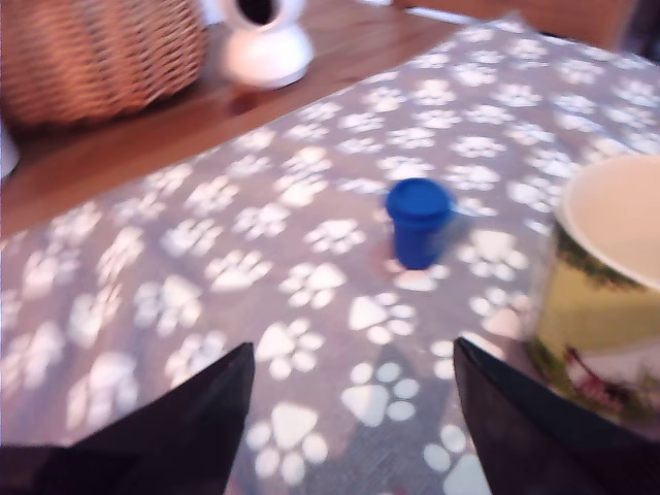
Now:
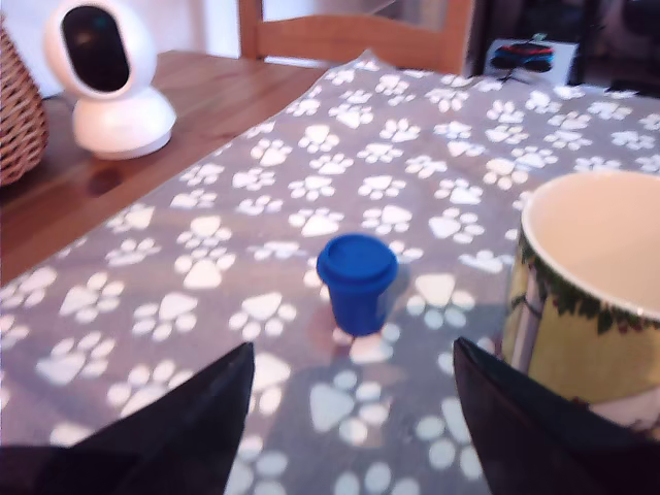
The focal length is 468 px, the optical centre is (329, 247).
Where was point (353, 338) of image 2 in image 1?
[405, 269]
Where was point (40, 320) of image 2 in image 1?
[174, 201]
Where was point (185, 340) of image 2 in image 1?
[269, 242]
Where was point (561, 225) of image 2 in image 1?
[615, 203]
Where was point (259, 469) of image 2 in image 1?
[300, 343]
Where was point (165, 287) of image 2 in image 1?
[267, 197]
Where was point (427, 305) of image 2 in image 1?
[481, 257]
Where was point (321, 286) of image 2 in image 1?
[391, 221]
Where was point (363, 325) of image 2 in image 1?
[413, 259]
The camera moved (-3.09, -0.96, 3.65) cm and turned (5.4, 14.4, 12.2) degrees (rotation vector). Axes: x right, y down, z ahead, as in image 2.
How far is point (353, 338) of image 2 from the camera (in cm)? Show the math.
Match in image 1: (405, 269)
Lens distortion: small
With the camera's turn undone = (405, 269) rotated by (-5.4, -14.4, -12.2) degrees = (295, 309)
Parallax in x = 295 - 353 = -58 px
Pixels from centre = 295 - 329 = -34 px
Depth = (focal length * move right - pixels from centre * move ahead) / parallax = (468 * (-3.09) - (-34) * 3.65) / (-58) = (-1446.12 - (-124.1)) / (-58) = -1322.02 / (-58) = 22.8 cm
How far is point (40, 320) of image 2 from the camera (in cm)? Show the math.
Match in image 1: (174, 201)
Lens distortion: small
With the camera's turn undone = (174, 201) rotated by (-5.4, -14.4, -12.2) degrees = (27, 294)
Parallax in y = 294 - 320 = -26 px
Pixels from centre = 294 - 247 = 47 px
Depth = (focal length * move down - pixels from centre * move ahead) / parallax = (468 * (-0.96) - 47 * 3.65) / (-26) = (-449.28 - 171.55) / (-26) = -620.83 / (-26) = 23.9 cm
